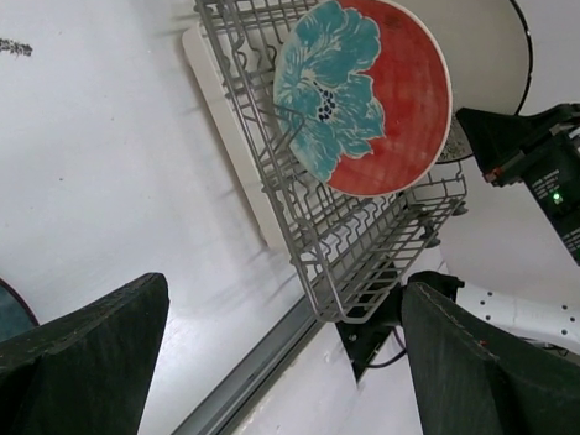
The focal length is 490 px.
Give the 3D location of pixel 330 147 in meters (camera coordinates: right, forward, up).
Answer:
(0.049, 0.586, 0.083)

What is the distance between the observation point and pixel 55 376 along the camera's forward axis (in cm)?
8.3

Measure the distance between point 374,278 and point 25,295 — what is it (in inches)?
18.73

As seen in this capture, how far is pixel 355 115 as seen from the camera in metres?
0.554

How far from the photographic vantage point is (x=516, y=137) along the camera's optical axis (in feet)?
1.560

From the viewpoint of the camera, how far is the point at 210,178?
57.2cm

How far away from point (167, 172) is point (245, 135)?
9.6cm

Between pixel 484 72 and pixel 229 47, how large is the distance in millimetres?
282

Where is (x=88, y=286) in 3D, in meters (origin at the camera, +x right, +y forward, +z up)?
(-0.183, 0.442, -0.062)

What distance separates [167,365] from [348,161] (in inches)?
11.95

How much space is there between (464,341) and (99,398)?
0.247ft

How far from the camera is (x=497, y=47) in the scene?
0.510 m

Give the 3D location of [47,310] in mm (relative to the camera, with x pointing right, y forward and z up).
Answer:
(-205, 412, -79)

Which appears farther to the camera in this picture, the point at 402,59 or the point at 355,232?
the point at 355,232

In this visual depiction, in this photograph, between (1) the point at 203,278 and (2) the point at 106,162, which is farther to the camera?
(1) the point at 203,278

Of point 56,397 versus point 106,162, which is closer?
point 56,397

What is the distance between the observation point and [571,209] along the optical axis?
439 mm

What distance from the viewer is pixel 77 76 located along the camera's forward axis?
18.14 inches

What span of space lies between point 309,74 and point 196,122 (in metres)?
0.142

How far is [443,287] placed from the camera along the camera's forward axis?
0.686m

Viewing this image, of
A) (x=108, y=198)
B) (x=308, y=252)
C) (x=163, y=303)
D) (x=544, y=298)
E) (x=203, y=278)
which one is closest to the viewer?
(x=163, y=303)

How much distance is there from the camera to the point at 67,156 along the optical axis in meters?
0.443

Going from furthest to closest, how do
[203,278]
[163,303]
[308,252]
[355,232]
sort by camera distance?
1. [355,232]
2. [308,252]
3. [203,278]
4. [163,303]
